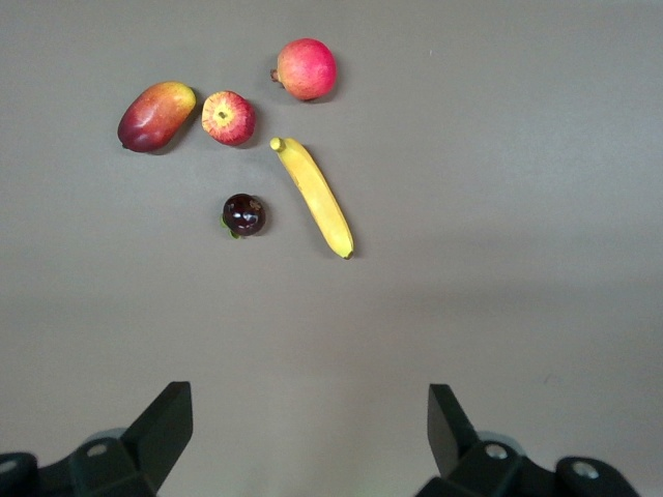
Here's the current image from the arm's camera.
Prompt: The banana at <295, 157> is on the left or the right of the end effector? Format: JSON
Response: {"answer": "left"}

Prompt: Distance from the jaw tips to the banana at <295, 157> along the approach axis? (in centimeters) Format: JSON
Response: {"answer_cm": 38.7}

